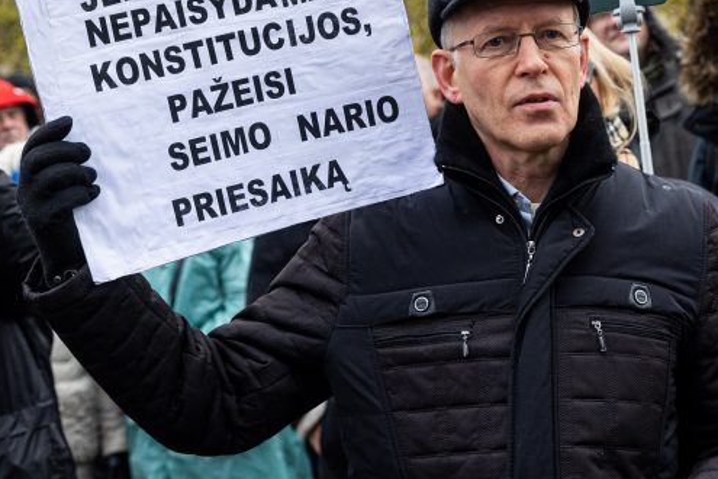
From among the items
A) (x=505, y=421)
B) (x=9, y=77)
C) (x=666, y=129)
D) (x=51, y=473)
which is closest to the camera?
(x=505, y=421)

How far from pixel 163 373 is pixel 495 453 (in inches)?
23.1

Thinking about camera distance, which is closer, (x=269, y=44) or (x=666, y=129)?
(x=269, y=44)

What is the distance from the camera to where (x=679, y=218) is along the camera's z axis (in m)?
2.97

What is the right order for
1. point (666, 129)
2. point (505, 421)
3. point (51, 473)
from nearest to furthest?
point (505, 421), point (51, 473), point (666, 129)

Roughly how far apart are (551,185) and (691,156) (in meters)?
3.64

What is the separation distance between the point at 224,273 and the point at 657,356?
3.59 metres

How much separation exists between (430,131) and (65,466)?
190 cm

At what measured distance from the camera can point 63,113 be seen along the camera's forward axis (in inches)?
116

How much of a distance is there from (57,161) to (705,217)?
1.17 m

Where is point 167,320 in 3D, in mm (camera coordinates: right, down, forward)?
(-334, 140, 2893)

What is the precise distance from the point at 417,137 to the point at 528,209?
26 centimetres

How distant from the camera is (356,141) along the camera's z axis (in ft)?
10.2

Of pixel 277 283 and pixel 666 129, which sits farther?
pixel 666 129

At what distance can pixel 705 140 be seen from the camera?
231 inches

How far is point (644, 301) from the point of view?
9.33 feet

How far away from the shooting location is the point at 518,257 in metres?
2.89

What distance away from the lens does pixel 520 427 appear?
2.79m

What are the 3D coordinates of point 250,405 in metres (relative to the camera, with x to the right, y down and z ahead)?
(-0.20, 0.30, 2.98)

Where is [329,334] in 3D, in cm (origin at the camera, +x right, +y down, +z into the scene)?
(-5, 17, 299)

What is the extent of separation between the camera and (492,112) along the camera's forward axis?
2950 millimetres

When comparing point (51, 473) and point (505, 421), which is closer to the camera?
point (505, 421)

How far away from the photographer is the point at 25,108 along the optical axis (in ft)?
23.9
